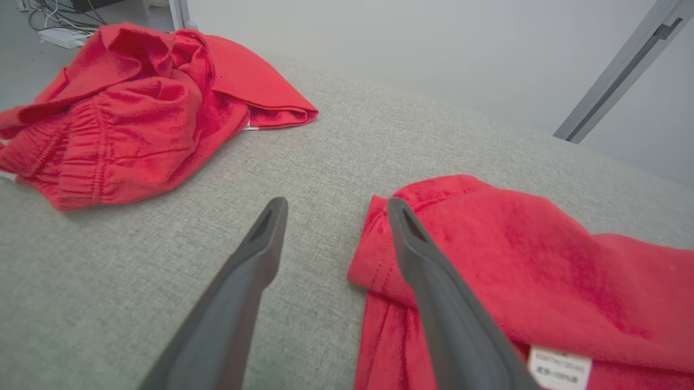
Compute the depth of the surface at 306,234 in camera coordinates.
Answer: 5.9 in or so.
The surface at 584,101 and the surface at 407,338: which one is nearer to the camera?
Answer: It's the surface at 407,338.
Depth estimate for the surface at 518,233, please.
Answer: About 5.7 in.
